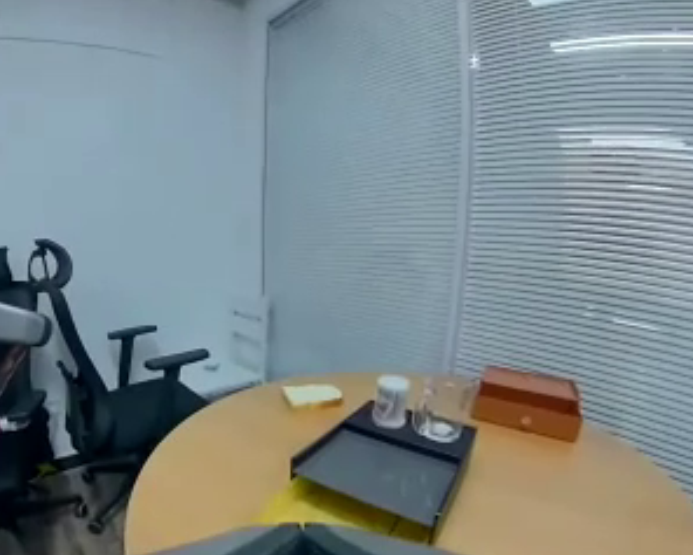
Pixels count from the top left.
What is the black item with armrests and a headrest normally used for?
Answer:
Sitting on
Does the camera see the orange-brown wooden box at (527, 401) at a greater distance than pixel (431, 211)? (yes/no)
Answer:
no
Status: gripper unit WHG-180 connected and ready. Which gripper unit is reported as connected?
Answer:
WHG-180
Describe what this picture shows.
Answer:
A round wooden table holds a slice of bread, a black tray with a white cup and a clear glass vessel on it, and an orange-brown box, with black office chairs and window blinds behind.
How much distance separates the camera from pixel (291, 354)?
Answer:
approximately 1759 millimetres
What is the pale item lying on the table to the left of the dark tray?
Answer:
A slice of bread
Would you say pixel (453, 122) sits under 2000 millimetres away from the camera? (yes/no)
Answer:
yes
